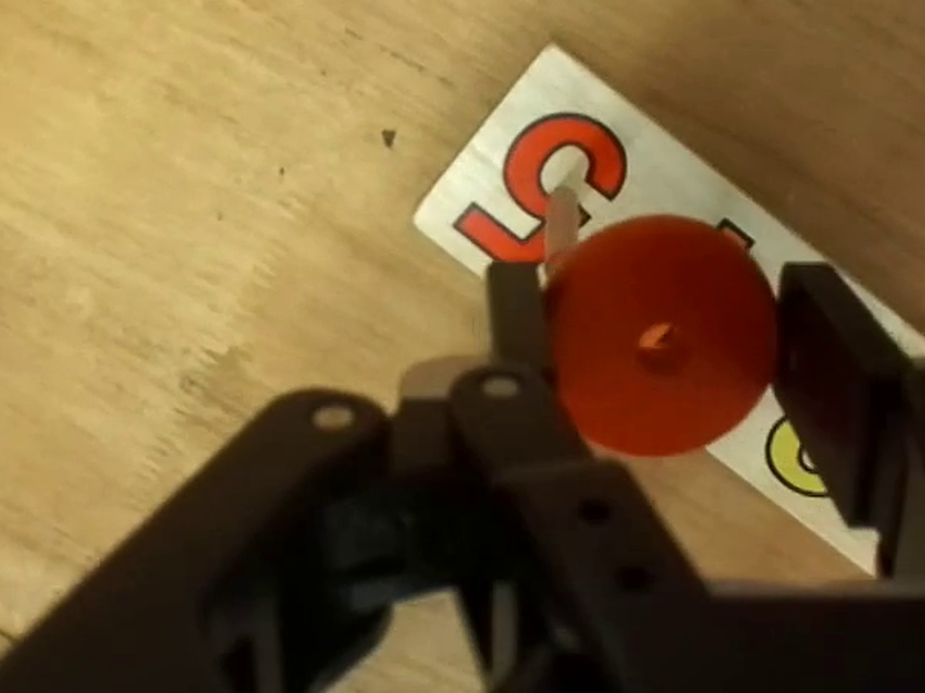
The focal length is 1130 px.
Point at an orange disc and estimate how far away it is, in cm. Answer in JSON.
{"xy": [657, 295], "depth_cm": 16.3}
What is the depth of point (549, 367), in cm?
13.4
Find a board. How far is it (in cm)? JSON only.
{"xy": [560, 138], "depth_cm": 26.3}
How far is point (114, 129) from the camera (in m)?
0.28
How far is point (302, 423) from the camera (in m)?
0.12
